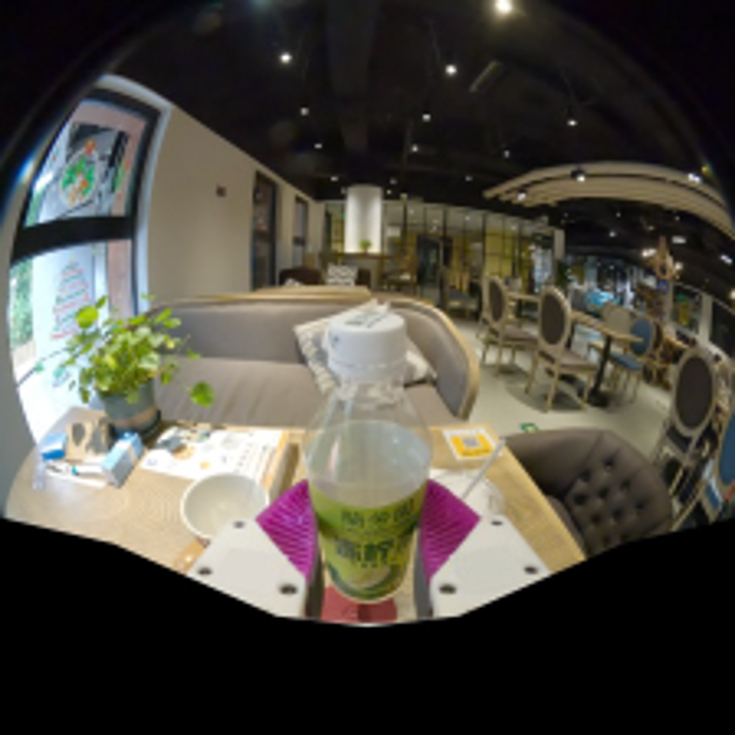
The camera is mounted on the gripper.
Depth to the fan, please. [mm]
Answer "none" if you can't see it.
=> none
Between the spot at <605, 395> and the spot at <247, 313>, how far is it, in mm?
=> about 3333mm
I need to know which is nearer the camera, the spot at <205, 483> or the spot at <552, 310>.
=> the spot at <205, 483>
Estimate depth: the white bowl. [mm]
Answer "none" if you can't see it.
=> about 230mm
